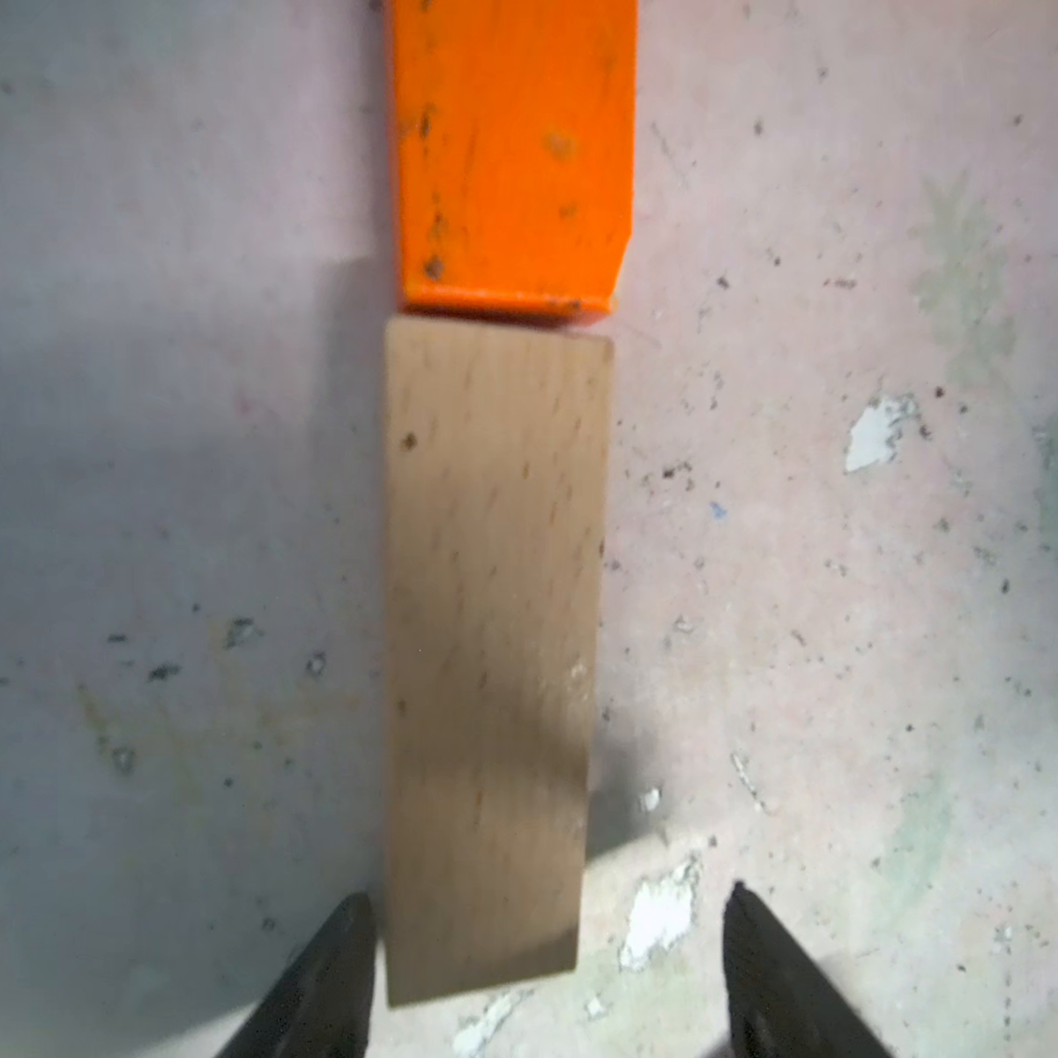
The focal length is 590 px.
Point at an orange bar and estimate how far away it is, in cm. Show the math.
Position in the image: (511, 157)
Edge pixels: (394, 160), (633, 160)
Span in the image = 633 - 394 = 239 px
Actual span ~ 2.8 cm
Depth = focal length * actual span / span in the image = 590 * 2.8 / 239 = 6.9 cm
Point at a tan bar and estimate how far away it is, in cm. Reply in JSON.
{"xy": [489, 659], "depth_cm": 7.7}
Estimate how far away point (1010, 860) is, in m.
0.140
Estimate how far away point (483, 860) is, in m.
0.083
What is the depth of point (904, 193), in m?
0.097
